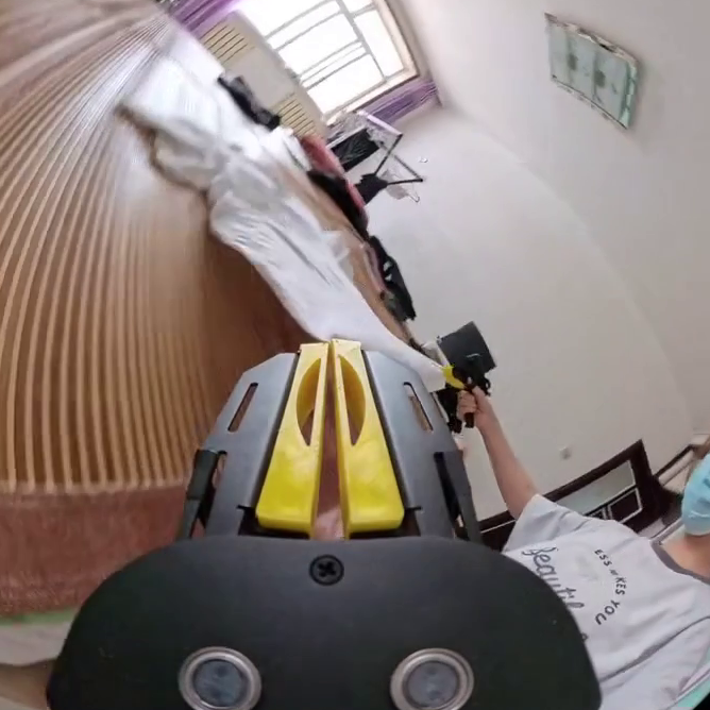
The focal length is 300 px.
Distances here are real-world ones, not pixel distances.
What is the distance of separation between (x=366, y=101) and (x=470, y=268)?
3.13 meters

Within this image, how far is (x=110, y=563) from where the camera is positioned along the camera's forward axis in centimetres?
12.9

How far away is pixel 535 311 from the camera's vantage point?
10.374 feet

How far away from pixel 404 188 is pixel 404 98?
6.602 feet

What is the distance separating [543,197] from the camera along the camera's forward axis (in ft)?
10.41

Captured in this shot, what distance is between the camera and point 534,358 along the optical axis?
3122 mm

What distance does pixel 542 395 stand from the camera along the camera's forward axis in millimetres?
3033

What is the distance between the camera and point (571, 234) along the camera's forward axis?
117.74 inches

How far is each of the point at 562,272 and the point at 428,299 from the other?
67.65 inches

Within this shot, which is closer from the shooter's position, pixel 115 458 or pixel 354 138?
pixel 115 458

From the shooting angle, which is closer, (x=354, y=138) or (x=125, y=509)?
(x=125, y=509)

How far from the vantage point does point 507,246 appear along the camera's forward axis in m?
3.38

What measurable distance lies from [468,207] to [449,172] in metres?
0.70

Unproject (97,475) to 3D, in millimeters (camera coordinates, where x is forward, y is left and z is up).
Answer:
(154, 181, -89)

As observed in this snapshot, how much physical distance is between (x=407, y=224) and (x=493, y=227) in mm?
1204

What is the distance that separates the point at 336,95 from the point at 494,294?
383.4cm

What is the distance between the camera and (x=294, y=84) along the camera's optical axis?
125.34 inches

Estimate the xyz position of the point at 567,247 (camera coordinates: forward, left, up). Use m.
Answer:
(3.011, -2.596, 1.258)

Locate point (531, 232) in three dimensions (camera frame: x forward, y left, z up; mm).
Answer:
(3237, -2246, 1494)

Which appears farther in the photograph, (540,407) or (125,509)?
(540,407)

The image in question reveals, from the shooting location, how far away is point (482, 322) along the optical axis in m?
3.44
